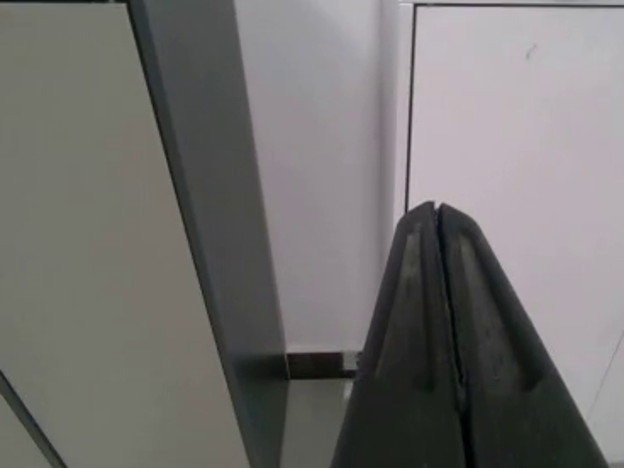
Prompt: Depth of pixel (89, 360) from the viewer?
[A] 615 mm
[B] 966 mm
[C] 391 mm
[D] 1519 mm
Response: A

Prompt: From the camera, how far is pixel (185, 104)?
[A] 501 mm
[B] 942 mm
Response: A

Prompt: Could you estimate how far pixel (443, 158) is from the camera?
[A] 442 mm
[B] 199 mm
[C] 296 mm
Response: A

